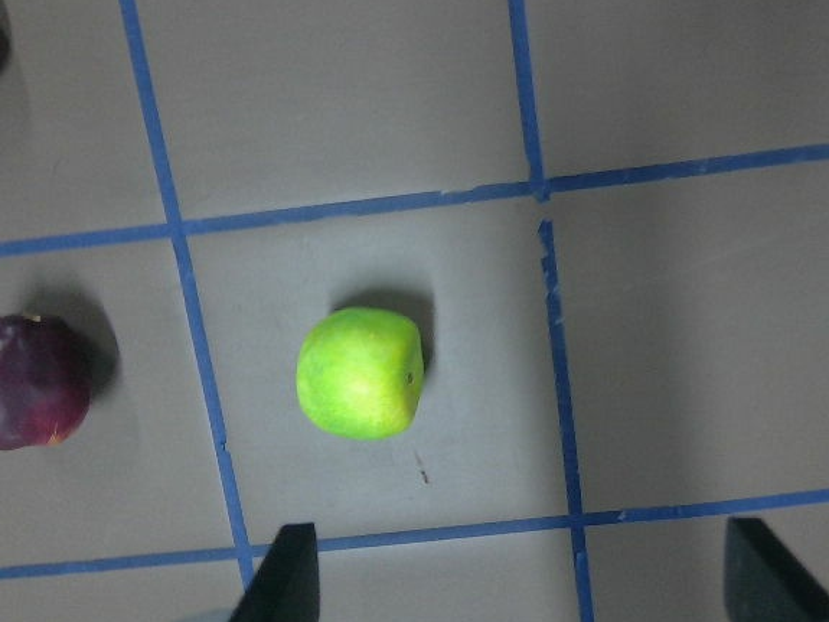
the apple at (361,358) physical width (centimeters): 7.7
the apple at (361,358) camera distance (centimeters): 38.2
